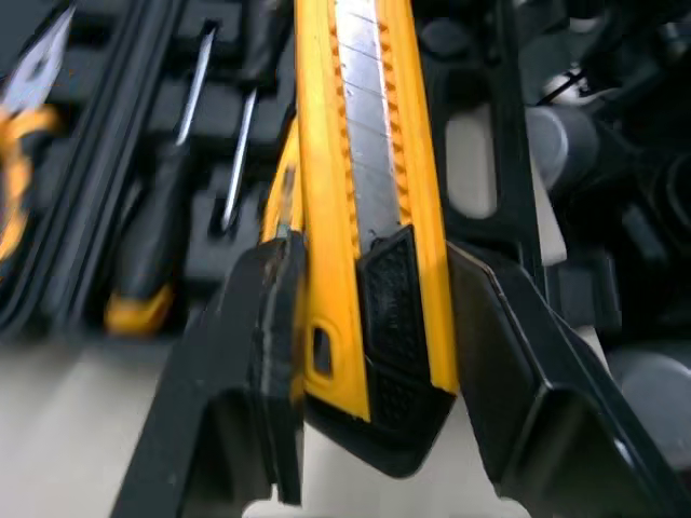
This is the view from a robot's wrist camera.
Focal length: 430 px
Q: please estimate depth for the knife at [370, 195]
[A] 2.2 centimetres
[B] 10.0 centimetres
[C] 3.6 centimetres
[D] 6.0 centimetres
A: [B]
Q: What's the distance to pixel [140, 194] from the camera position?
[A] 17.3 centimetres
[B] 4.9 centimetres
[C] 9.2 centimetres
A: [A]
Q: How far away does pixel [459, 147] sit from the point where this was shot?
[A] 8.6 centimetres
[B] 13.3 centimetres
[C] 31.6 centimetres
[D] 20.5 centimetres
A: [D]
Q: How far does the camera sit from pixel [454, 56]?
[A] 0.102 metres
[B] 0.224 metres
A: [B]
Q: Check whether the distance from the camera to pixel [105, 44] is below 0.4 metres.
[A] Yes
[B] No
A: [A]
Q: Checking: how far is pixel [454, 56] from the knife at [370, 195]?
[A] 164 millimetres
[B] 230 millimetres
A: [A]
